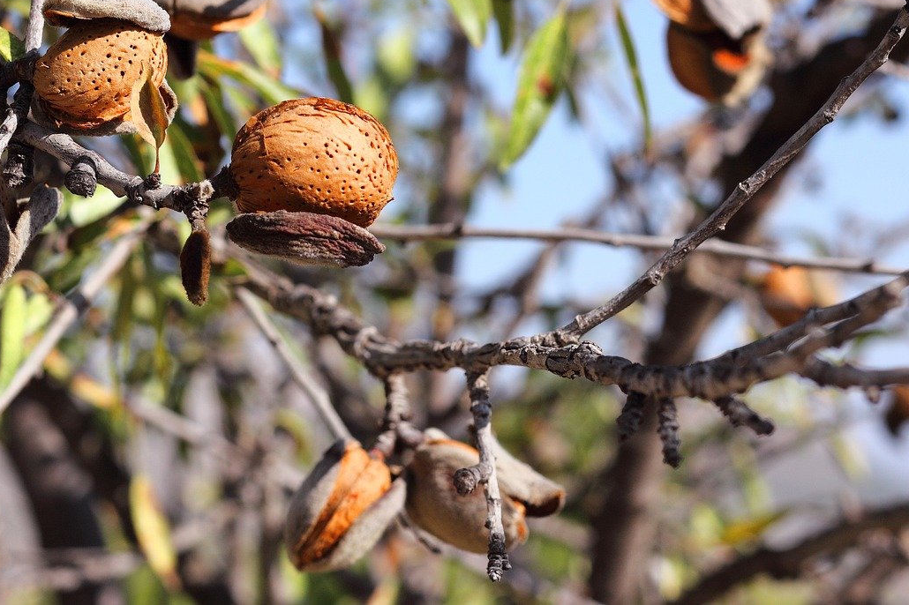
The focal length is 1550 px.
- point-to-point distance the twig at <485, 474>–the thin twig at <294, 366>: 92mm
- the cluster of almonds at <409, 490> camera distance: 321mm
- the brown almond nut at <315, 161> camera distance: 273mm
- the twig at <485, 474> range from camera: 274mm
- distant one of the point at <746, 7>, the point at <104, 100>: The point at <746, 7>
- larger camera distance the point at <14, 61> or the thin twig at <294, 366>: The thin twig at <294, 366>
